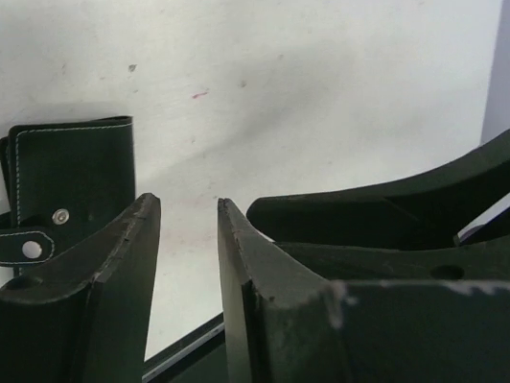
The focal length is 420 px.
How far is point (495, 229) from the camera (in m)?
0.158
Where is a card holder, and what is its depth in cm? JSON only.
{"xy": [66, 161], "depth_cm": 22.3}
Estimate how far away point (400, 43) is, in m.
0.430
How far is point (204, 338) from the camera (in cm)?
35.9
